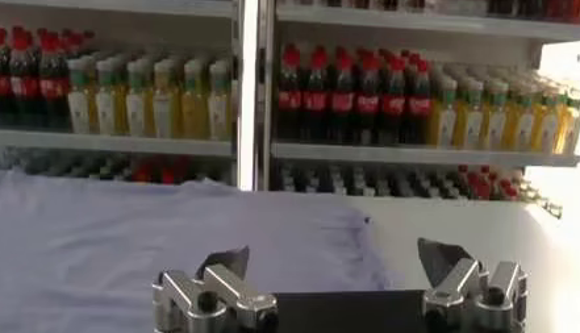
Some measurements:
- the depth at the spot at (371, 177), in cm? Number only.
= 139.4
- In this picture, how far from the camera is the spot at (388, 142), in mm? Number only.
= 1188
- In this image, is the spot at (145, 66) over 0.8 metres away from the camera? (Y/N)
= Y
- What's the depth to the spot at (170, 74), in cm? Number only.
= 116.7
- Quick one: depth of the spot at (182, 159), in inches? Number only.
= 55.2
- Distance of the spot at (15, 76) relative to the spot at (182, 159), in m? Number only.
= 0.487
